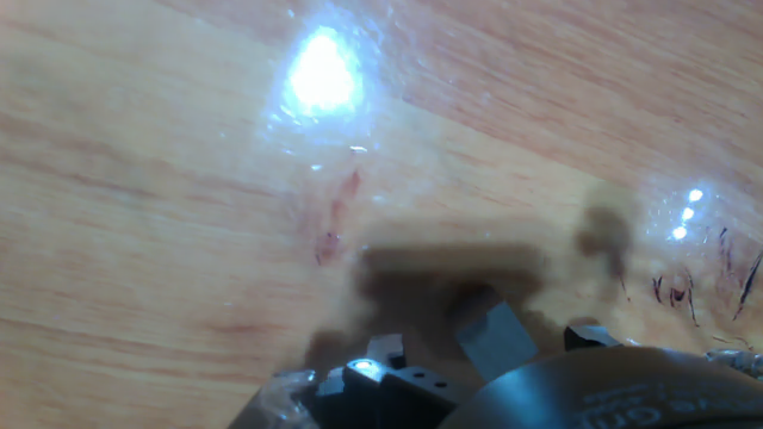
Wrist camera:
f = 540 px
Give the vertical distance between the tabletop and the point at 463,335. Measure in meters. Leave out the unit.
0.030
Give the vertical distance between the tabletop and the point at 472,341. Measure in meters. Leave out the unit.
0.030
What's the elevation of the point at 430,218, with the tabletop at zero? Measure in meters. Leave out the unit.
0.000
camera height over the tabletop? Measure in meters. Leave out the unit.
0.271
